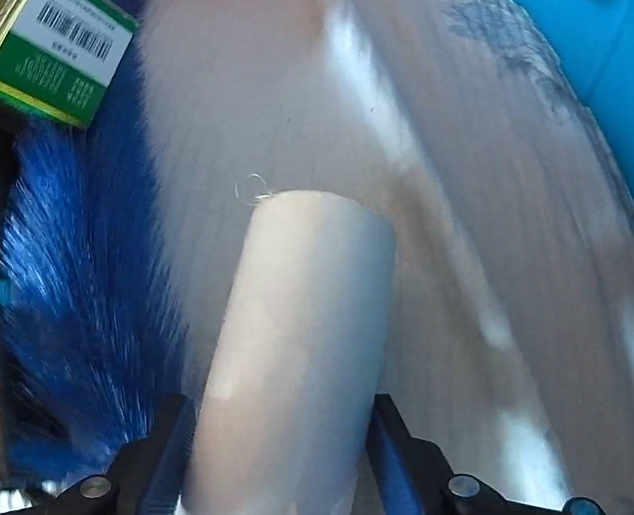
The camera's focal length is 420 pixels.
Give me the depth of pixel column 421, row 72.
It's about 196 millimeters away.

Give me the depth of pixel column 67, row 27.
It's about 129 millimeters away.

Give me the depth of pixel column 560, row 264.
It's about 149 millimeters away.

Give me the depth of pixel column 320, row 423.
It's about 93 millimeters away.

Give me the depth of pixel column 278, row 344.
It's about 98 millimeters away.

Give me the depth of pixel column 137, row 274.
It's about 146 millimeters away.

